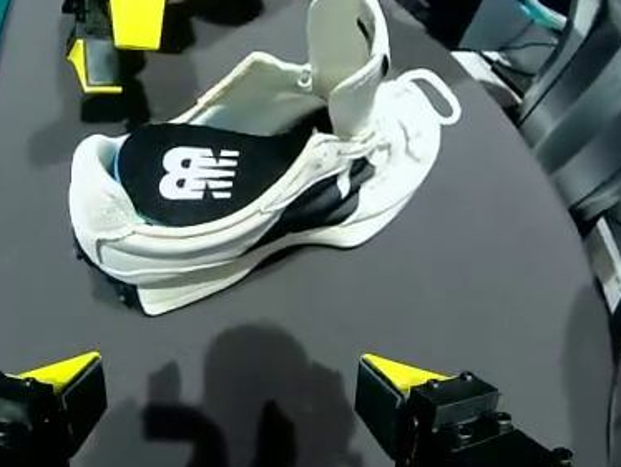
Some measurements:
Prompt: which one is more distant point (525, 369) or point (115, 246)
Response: Point (525, 369) is further.

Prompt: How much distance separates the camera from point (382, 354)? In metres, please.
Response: Maybe 0.241 m.

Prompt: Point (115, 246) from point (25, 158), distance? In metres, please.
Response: ~0.200 m

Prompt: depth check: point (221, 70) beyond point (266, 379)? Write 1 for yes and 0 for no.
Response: 1

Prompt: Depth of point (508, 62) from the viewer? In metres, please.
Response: About 0.904 m from the camera.

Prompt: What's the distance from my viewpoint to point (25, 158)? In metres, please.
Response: Point (25, 158) sits about 0.235 m away.

